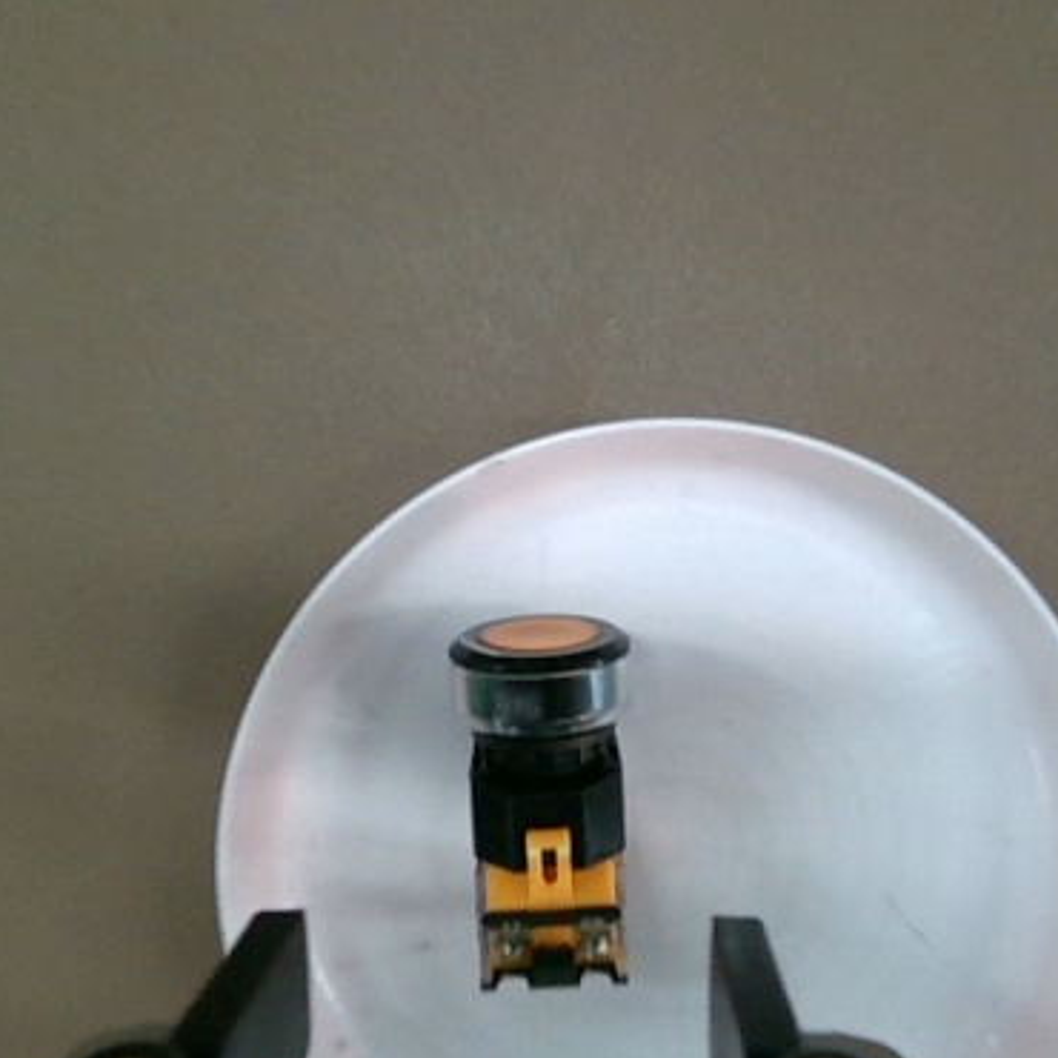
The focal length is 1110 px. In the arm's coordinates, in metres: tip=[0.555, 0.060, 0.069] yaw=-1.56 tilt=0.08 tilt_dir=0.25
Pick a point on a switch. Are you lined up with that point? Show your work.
Switch: pixel (544, 793)
Spot straight below the gripper: (531, 883)
Gap right in the image ≈ 0.003 m
Gap up in the image ≈ 0.018 m
Image right, in the arm's axes = (cos(yaw), sin(yaw)) = (cos(-1.56), sin(-1.56)) = (0.011, -1.000)
Image up, in the arm's axes = (-sin(yaw), cos(yaw)) = (1.000, 0.011)
Move = gap right × image right + gap up × image up = 0.003 × (0.011, -1.000) + 0.018 × (1.000, 0.011) = (0.018, -0.003) m
Target = tip + move = (0.555, 0.060) + (0.018, -0.003) = (0.573, 0.057) m
Distance to move = √(0.018² + (-0.003)²) = 0.018 m
Lined up (within 0.02 m)? 0.018 < 0.02, so yes
